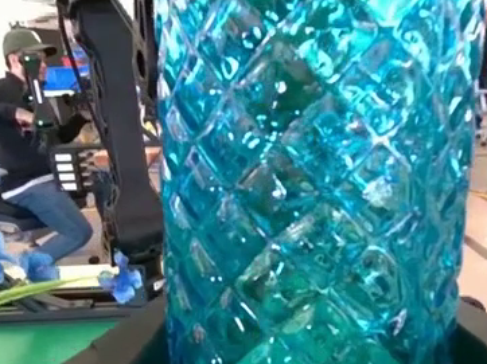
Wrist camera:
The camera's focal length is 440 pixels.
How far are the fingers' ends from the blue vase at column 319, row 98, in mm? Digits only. 60
